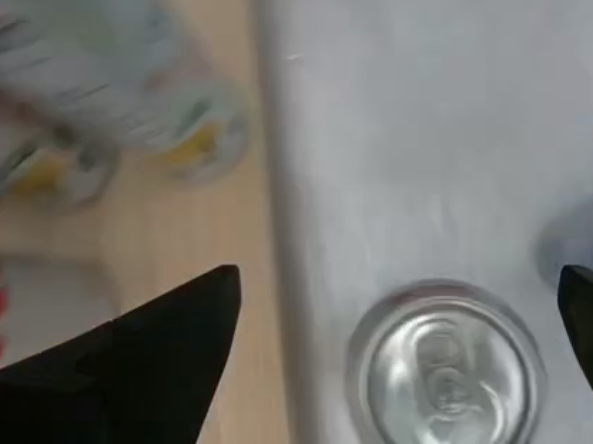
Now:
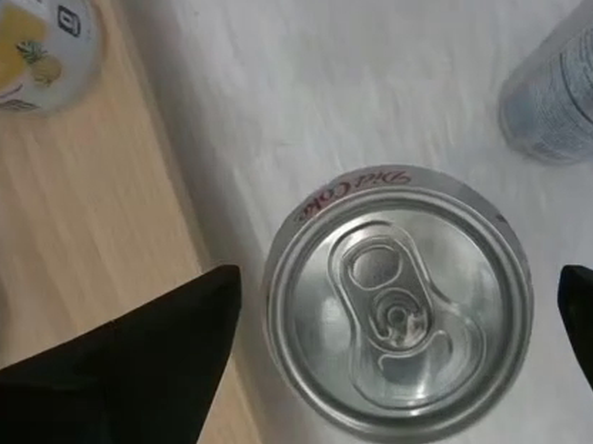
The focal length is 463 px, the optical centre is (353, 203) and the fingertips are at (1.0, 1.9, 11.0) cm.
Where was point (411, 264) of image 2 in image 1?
[464, 355]
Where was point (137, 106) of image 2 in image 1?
[260, 193]
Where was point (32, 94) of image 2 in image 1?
[191, 169]
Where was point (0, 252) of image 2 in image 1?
[128, 278]
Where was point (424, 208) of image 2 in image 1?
[478, 317]
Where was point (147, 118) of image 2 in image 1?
[265, 202]
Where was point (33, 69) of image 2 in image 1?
[204, 154]
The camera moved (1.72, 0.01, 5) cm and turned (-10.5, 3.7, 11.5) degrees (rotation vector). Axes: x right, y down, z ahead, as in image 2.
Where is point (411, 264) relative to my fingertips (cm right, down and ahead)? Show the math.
In image 1: (464, 355)
Lens distortion: small
Corrected for the turn = (464, 355) rotated by (10.5, -3.7, -11.5) degrees = (448, 244)
Shift in x = 448 − 411 = 37 px
Pixels from centre = 448 − 353 = 95 px
Depth = (focal length × move right − pixels from centre × move ahead) / shift = (463 × 1.72 − 95 × 5) / 37 = (796.36 − 475) / 37 = 321.36 / 37 = 8.7 cm
Right of the camera = (x − centre x) × depth / focal length = (411 − 353) × 8.7 / 463 = 1.1 cm
Down from the camera = (y − centre y) × depth / focal length = (264 − 203) × 8.7 / 463 = 1.1 cm
From the fingertips = (right, down, depth) − fingertips = (1.1, 1.1, 8.7) − (1.0, 1.9, 11.0) = (0.1, -0.8, -2.3) cm
If I closed now, would that point be between the fingertips? maybe
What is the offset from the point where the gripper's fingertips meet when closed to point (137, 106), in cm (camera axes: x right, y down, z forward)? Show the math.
In image 1: (260, 193)
Lens distortion: small
Corrected for the turn = (260, 193) rotated by (10.5, -3.7, -11.5) degrees = (218, 129)
Shift in x = 218 − 137 = 81 px
Pixels from centre = 218 − 353 = -135 px
Depth = (focal length × move right − pixels from centre × move ahead) / shift = (463 × 1.72 − (-135) × 5) / 81 = (796.36 − (-675)) / 81 = 1471.36 / 81 = 18.2 cm
Right of the camera = (x − centre x) × depth / focal length = (137 − 353) × 18.2 / 463 = -8.5 cm
Down from the camera = (y − centre y) × depth / focal length = (106 − 203) × 18.2 / 463 = -3.8 cm
From the fingertips = (right, down, depth) − fingertips = (-8.5, -3.8, 18.2) − (1.0, 1.9, 11.0) = (-9.5, -5.7, 7.2) cm
If I closed now, would that point be between the fingertips? no
